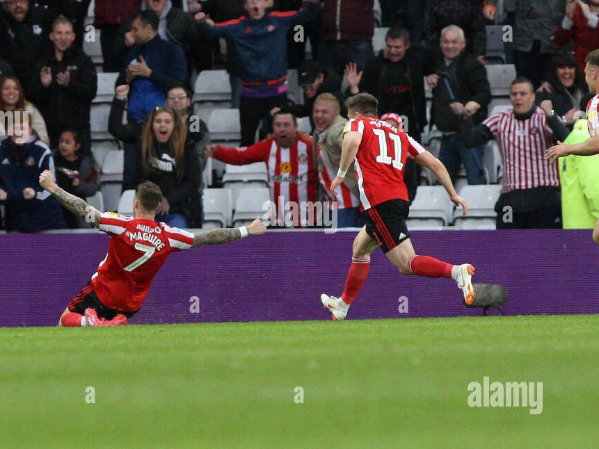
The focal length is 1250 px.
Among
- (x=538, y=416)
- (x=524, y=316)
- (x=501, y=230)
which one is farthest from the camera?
(x=501, y=230)

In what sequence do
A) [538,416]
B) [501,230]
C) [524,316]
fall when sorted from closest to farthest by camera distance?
[538,416], [524,316], [501,230]

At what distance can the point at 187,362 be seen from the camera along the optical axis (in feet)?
20.8

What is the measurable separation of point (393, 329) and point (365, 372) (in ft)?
6.62

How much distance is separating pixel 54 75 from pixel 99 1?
1604 millimetres

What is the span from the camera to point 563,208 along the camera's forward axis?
13.1 meters

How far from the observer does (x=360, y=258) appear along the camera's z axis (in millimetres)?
10981

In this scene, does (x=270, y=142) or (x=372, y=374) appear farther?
(x=270, y=142)

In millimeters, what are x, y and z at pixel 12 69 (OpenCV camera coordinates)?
(-3239, -1745, 14145)

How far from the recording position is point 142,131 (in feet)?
44.1

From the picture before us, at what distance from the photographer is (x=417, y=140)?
13.9m

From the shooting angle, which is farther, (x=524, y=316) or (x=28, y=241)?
(x=28, y=241)

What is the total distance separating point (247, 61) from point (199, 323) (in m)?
3.36

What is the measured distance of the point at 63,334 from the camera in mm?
8457

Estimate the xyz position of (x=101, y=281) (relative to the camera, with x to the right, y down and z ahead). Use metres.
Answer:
(-1.68, 0.48, 10.66)

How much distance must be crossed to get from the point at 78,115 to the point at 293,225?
2.75 m

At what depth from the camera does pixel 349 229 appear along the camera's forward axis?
43.8 ft

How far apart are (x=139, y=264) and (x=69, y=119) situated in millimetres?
4076

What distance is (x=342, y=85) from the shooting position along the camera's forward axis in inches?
562

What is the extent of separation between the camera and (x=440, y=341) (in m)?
6.84

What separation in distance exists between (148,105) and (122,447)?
8.65 metres

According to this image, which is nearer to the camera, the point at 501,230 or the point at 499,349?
the point at 499,349

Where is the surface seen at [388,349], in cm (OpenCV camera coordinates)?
(46, 65, 649)
